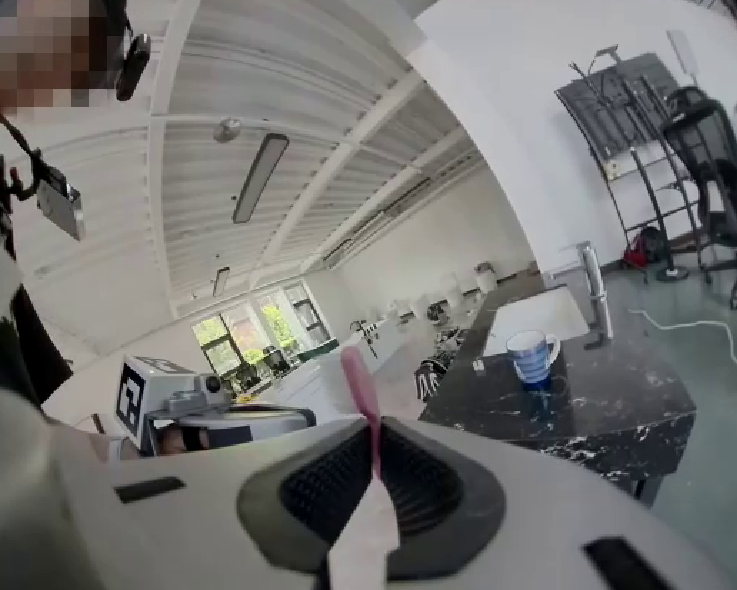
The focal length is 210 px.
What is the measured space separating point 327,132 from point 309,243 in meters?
3.103

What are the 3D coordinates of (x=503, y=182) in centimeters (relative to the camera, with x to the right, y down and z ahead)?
(85.7, -74.6, 118.1)

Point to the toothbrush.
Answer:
(360, 397)

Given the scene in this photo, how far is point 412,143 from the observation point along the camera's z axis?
2968 millimetres

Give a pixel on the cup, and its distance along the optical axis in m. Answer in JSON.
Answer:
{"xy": [533, 356], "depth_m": 0.320}

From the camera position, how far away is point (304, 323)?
17.955ft

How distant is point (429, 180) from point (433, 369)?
3.666 meters

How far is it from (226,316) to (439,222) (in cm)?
571.5

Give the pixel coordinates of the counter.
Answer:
(587, 400)

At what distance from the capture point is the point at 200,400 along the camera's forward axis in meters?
0.163

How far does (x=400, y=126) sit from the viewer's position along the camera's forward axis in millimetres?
2468

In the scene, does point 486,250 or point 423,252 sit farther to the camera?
point 423,252

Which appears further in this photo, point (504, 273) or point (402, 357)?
point (504, 273)

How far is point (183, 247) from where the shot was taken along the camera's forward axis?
7.846 feet

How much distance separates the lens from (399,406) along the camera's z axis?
79.63 inches

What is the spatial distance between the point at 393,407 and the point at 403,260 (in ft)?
14.359

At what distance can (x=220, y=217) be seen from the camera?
7.884ft

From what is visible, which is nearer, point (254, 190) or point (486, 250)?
point (254, 190)

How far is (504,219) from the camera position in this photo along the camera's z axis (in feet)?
13.514

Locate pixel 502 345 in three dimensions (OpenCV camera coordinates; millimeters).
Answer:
(401, 145, 570)
